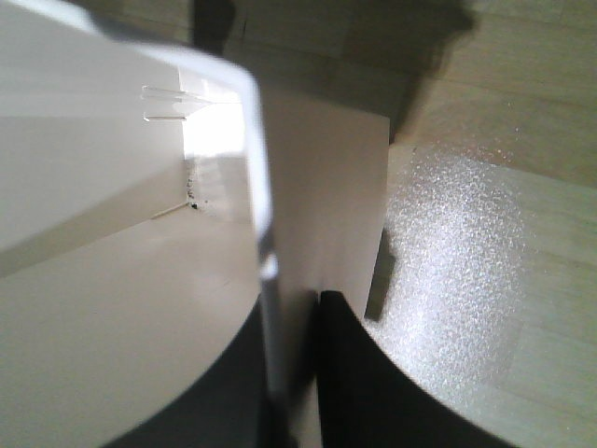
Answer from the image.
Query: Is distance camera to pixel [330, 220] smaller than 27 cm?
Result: yes
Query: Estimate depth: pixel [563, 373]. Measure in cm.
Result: 77.0
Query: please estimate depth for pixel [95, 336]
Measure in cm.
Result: 29.2
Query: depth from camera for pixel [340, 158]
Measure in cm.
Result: 14.0
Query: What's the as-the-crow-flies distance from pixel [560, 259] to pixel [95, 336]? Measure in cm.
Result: 73.5
